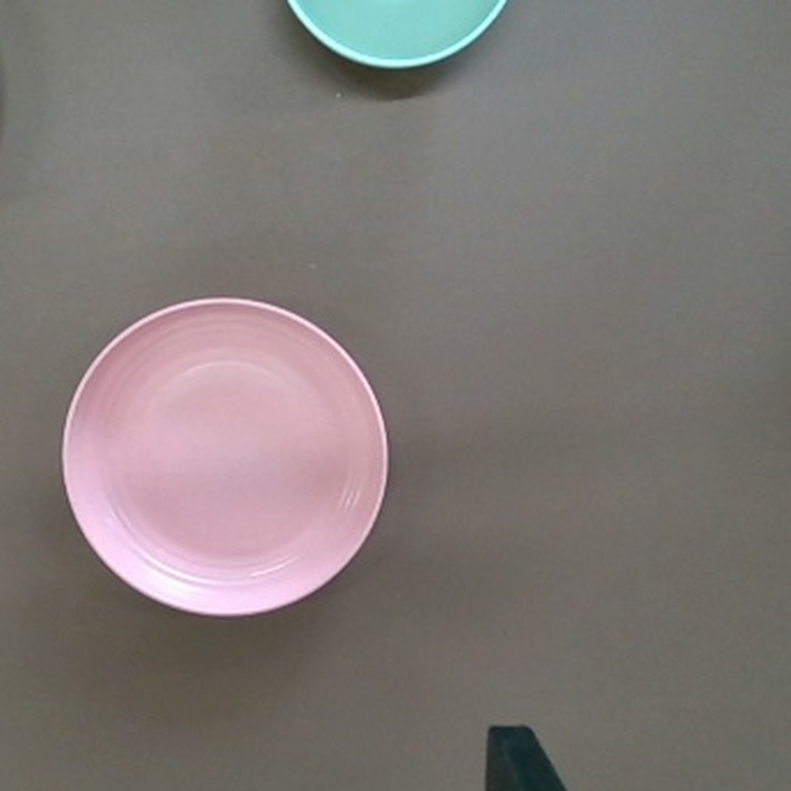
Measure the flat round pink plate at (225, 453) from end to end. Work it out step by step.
Physical size ≈ 19.9 cm
Edges: (62, 457), (387, 457)
Apparent size = 387 − 62 = 325 px
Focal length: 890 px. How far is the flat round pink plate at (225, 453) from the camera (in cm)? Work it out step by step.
Depth = focal length × physical size / apparent size = 890 × 19.9 / 325 = 54.5 cm
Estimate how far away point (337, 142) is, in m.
0.536
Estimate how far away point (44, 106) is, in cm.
53.5
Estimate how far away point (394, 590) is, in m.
0.578
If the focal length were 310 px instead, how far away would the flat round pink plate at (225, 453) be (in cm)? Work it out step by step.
Depth = focal length × physical size / apparent size = 310 × 19.9 / 325 = 19.0 cm
